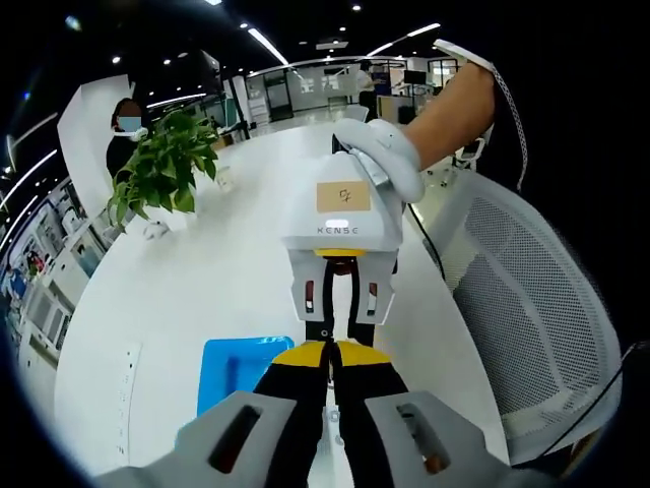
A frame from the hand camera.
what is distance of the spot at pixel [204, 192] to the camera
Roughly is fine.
30 in
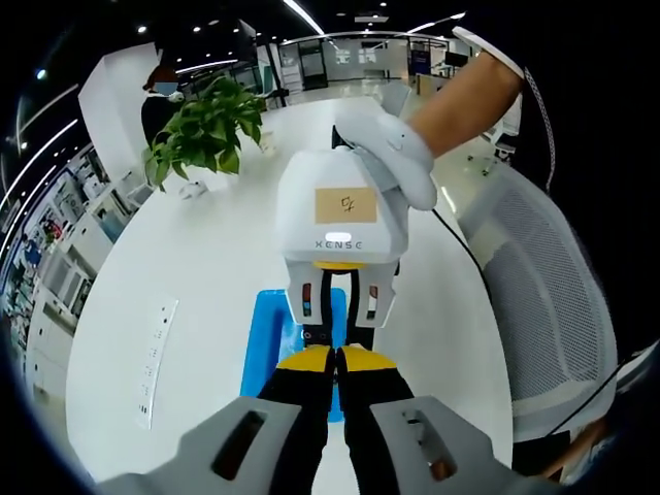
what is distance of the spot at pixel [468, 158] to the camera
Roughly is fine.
79 in
